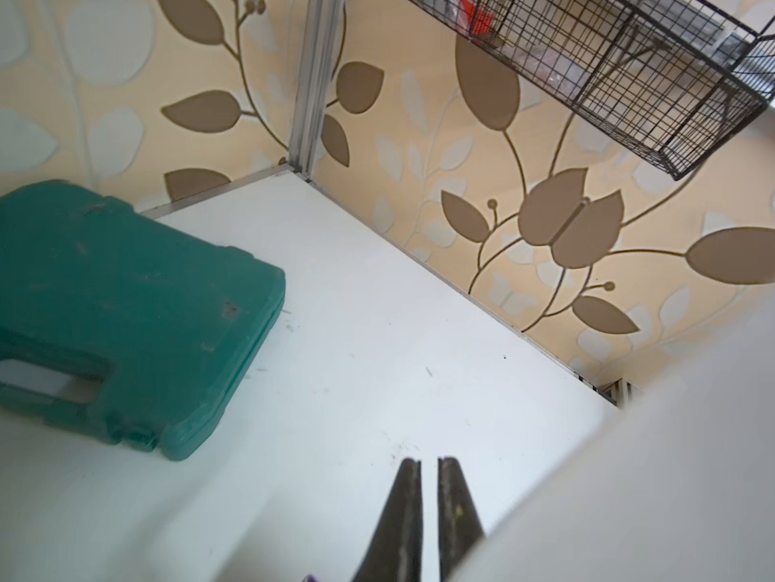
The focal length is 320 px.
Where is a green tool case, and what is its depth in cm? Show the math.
Location: (100, 296)
Opposite edges: (77, 432), (137, 214)
Size in the image = √((137 - 77)² + (432 - 214)²) = 226 px
Physical size ≈ 19.6 cm
Depth = focal length · physical size / size in the image = 320 · 19.6 / 226 = 27.8 cm
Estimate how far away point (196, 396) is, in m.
0.255
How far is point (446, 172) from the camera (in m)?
0.554
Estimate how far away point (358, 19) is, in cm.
49.2
